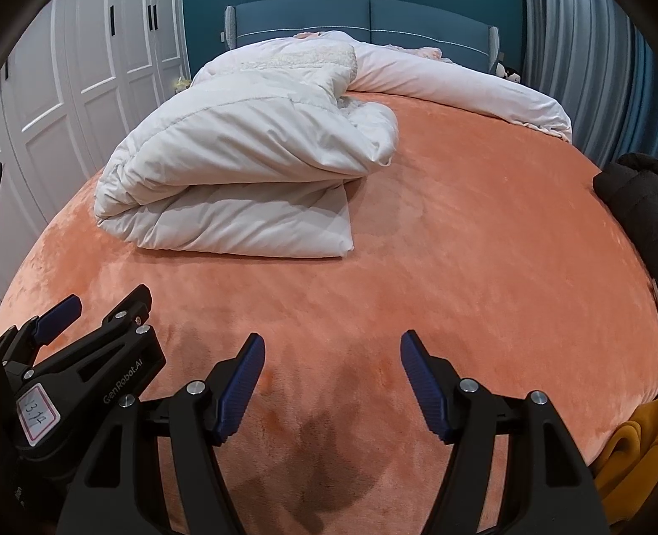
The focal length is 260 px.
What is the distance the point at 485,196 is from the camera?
283 millimetres

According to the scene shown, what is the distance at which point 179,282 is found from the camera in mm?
198

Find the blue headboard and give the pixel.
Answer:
(364,14)

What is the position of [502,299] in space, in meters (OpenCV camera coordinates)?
(0.143, 0.026, 0.179)

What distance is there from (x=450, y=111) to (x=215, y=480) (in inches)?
36.86

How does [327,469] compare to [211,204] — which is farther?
[211,204]

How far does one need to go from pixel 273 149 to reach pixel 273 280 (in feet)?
0.32

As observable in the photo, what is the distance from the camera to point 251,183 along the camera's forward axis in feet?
0.60

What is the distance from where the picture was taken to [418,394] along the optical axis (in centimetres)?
9.1

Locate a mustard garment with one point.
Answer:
(630,451)

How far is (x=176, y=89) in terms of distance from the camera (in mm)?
1381

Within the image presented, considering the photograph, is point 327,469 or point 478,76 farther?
point 478,76

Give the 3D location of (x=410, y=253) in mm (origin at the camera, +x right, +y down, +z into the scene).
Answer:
(70, -12, 214)

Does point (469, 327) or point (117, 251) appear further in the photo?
point (117, 251)

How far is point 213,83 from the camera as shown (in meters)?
0.16

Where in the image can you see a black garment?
(635,195)

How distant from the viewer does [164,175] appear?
0.483 ft

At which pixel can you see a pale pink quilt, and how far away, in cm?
(457, 90), 69.6 cm

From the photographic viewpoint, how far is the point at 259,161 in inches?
6.05

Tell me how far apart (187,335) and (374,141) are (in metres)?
0.18

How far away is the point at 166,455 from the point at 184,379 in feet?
0.18
